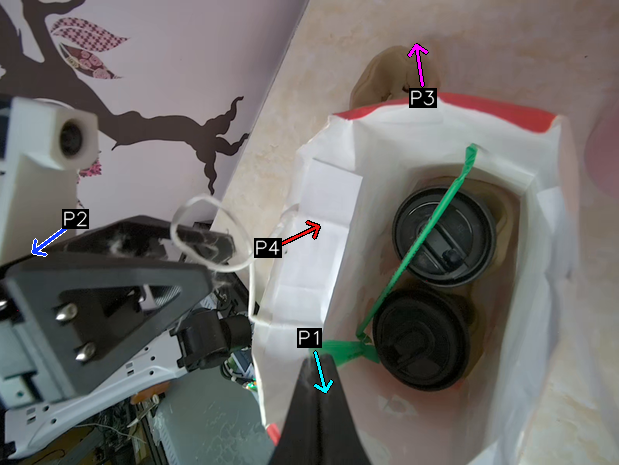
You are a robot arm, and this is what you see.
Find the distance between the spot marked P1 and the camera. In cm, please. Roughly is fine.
8
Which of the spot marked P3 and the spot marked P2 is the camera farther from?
spot marked P3
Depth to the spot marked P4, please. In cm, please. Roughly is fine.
18
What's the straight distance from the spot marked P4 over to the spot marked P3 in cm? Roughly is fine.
36
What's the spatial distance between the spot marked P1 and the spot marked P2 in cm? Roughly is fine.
18
